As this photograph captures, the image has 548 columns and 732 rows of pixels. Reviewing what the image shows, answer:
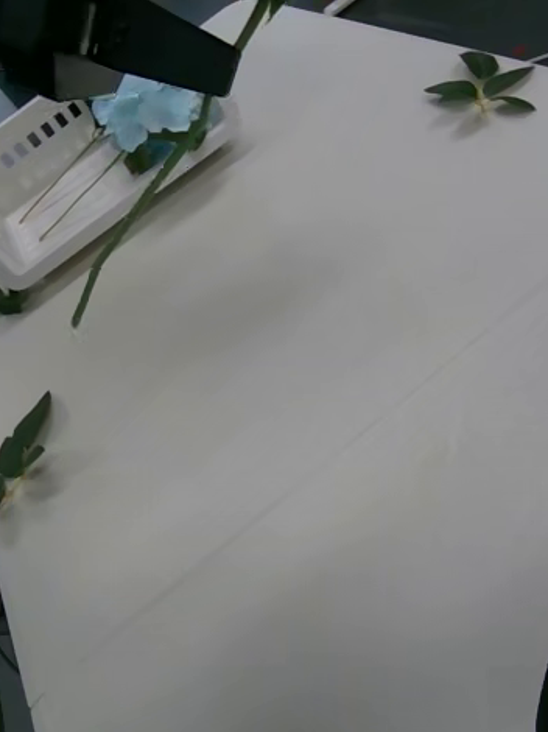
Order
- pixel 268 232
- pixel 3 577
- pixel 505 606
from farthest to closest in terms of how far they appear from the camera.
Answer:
1. pixel 268 232
2. pixel 3 577
3. pixel 505 606

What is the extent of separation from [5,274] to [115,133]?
0.707ft

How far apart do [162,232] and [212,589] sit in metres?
0.450

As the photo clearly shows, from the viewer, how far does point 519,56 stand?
191.7 cm

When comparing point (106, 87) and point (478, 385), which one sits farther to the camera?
point (478, 385)

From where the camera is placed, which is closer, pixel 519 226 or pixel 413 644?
pixel 413 644

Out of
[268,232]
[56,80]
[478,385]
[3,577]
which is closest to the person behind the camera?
[56,80]

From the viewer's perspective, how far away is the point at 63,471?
0.566 metres

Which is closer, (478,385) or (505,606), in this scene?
(505,606)

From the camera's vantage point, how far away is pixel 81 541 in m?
0.509

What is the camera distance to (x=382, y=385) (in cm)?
48.2

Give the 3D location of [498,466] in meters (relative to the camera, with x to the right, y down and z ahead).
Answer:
(0.148, 0.066, 0.407)

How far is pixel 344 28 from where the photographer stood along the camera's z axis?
86.2cm

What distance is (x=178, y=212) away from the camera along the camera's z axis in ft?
2.466

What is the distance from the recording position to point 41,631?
0.473 meters

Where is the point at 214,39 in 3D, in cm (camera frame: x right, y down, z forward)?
(-2.3, -12.7, 23.7)

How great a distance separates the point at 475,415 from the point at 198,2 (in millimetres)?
3515

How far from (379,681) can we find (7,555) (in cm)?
34.7

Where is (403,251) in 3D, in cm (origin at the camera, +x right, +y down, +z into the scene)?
(11.7, -10.4, 55.8)

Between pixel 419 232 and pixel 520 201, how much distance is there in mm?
89

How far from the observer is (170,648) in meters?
0.422

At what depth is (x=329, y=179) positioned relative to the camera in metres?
0.668

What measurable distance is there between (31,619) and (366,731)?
0.929 feet
